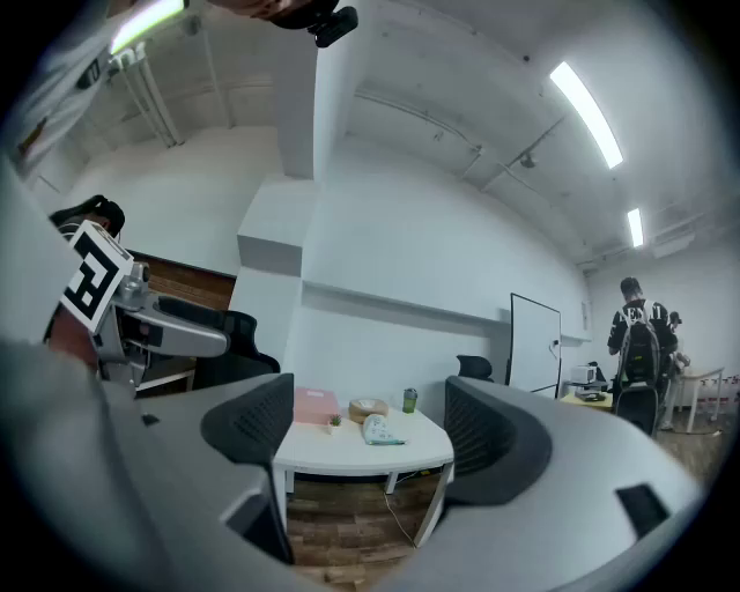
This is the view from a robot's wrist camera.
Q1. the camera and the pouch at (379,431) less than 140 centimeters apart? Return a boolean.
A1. True

